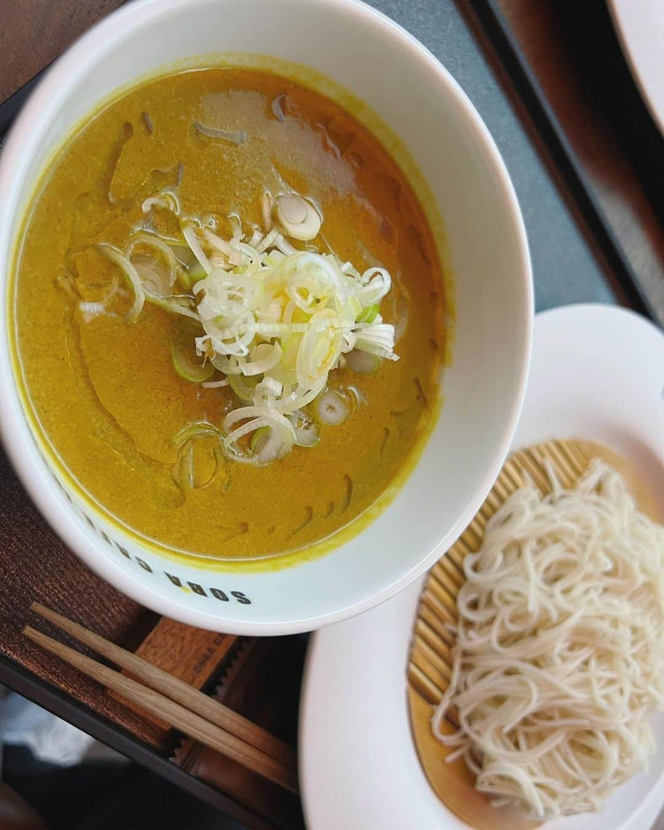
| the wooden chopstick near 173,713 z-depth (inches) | 17 |
